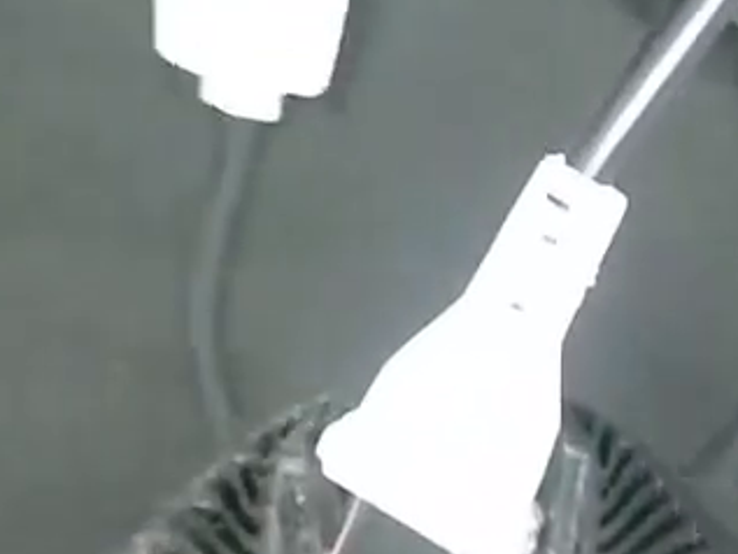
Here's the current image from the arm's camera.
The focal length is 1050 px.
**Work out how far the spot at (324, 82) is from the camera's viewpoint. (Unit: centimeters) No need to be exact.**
20 cm

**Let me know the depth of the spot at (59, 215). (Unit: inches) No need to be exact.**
9 in

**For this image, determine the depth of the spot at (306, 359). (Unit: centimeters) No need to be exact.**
24 cm

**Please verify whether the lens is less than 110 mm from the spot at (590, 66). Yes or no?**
No

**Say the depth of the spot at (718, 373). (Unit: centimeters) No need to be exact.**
25 cm

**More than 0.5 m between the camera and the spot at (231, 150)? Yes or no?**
No

